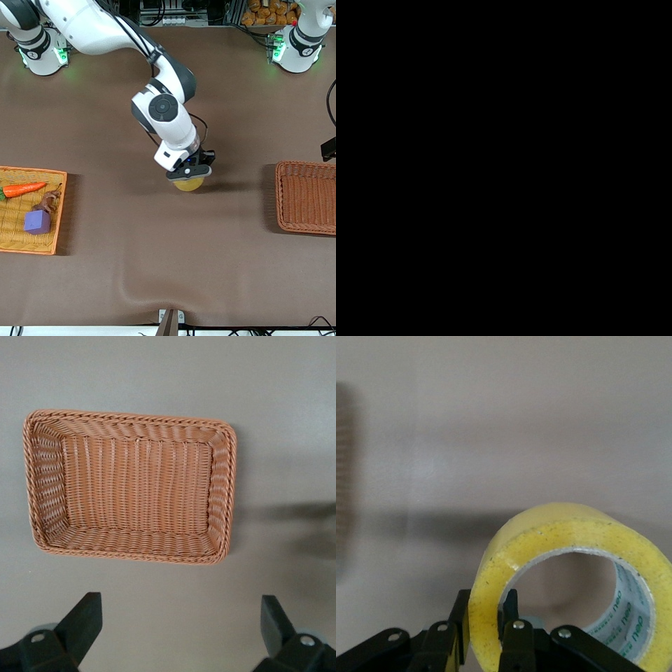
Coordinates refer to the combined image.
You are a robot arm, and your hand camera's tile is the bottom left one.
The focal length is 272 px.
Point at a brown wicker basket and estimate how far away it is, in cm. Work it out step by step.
Pixel: (228, 497)
Edge pixels: (27, 480), (233, 493)
Apparent size = √((233 − 27)² + (493 − 480)²) = 206 px
Physical size ≈ 34.6 cm
Depth = focal length × physical size ÷ apparent size = 272 × 34.6 ÷ 206 = 45.7 cm
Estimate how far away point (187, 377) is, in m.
0.469
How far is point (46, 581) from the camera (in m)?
0.558
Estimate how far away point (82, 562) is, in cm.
54.8
